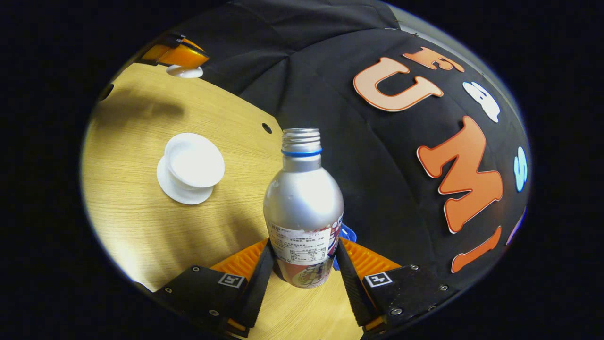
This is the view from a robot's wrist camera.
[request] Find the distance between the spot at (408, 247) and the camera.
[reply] Approx. 40.2 centimeters
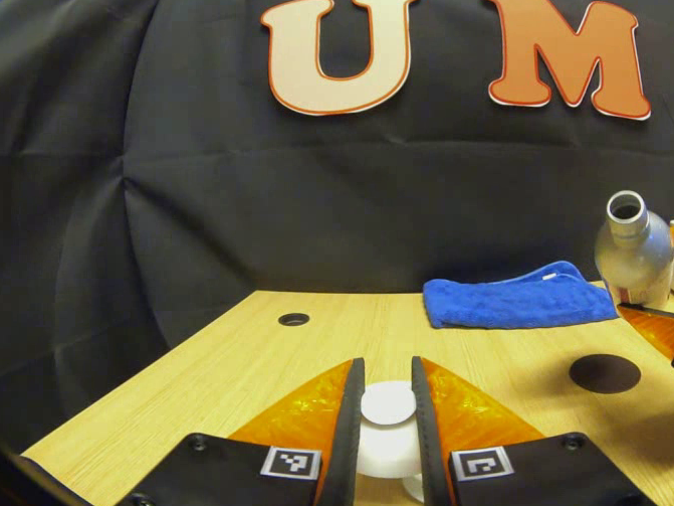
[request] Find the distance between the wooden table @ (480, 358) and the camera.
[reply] Approx. 39.1 centimeters
